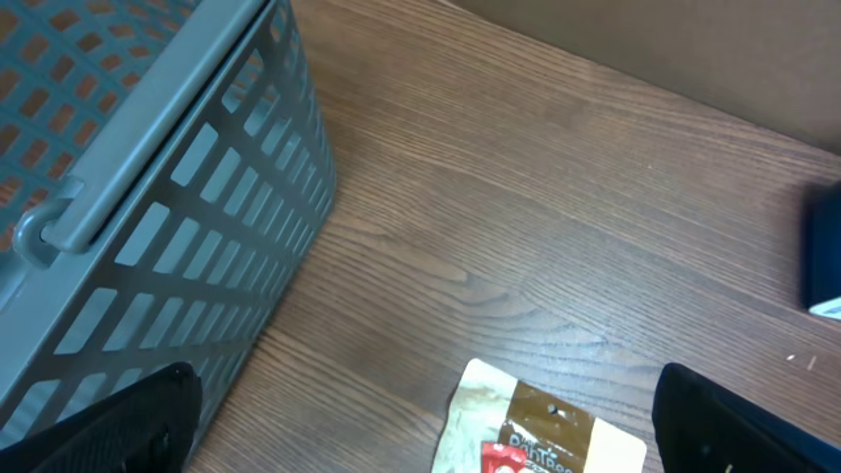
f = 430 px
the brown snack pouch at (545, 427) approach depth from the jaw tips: 16.9 centimeters
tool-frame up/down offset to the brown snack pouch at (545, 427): 21.6 centimeters down
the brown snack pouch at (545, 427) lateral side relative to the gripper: right
